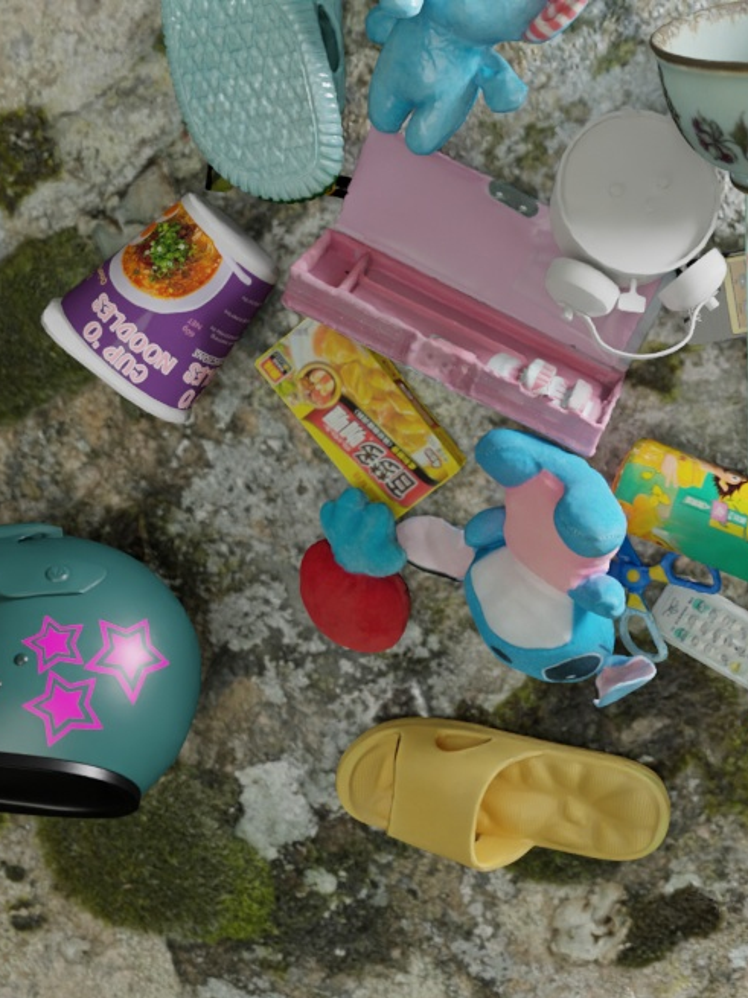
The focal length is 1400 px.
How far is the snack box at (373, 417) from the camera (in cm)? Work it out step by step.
Opposite edges: (294, 327), (429, 495)
True span across the line of sight ~ 15.6 cm
Span in pixels = sqrt((429 - 294)**2 + (495 - 327)**2) = 216 px
Distance from the camera = focal length * true span / span in pixels = 1400 * 15.6 / 216 = 101.1 cm
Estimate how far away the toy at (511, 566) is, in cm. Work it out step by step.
Opposite edges: (415, 516), (606, 706)
True span across the line of sight ~ 18.6 cm
Span in pixels = sqrt((606 - 415)**2 + (706 - 516)**2) = 269 px
Distance from the camera = focal length * true span / span in pixels = 1400 * 18.6 / 269 = 96.8 cm
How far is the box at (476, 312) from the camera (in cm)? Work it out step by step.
Opposite edges: (294, 262), (611, 419)
True span across the line of sight ~ 23.3 cm
Span in pixels = sqrt((611 - 294)**2 + (419 - 262)**2) = 354 px
Distance from the camera = focal length * true span / span in pixels = 1400 * 23.3 / 354 = 92.1 cm
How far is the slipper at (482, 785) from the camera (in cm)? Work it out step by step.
Opposite edges: (336, 768), (663, 840)
True span across the line of sight ~ 25.4 cm
Span in pixels = sqrt((663 - 336)**2 + (840 - 768)**2) = 335 px
Distance from the camera = focal length * true span / span in pixels = 1400 * 25.4 / 335 = 106.1 cm
